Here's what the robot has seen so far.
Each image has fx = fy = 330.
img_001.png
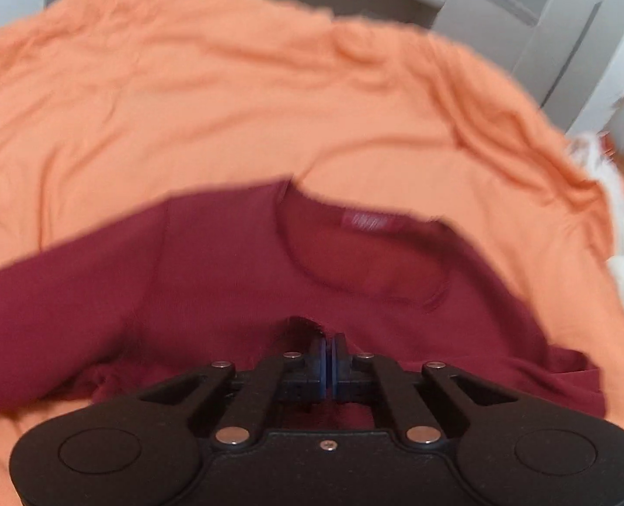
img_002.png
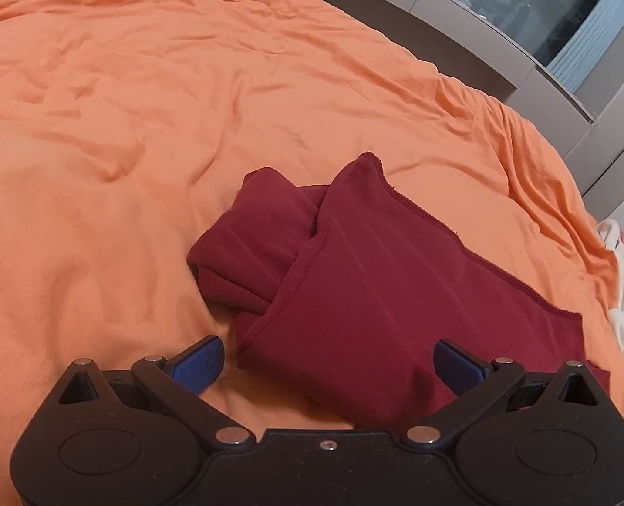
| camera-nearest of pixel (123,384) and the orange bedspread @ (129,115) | pixel (123,384) |
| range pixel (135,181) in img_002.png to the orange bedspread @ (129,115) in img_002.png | 106 mm |
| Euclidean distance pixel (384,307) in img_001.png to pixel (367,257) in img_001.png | 55 mm |
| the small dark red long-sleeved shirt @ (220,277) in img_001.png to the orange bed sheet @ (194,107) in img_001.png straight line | 283 mm |
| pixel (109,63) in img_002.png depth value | 299 mm |
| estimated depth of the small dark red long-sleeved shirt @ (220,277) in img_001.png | 220 mm |
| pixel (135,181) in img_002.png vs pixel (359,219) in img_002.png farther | pixel (359,219) in img_002.png |
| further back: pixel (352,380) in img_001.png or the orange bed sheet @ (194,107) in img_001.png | the orange bed sheet @ (194,107) in img_001.png |
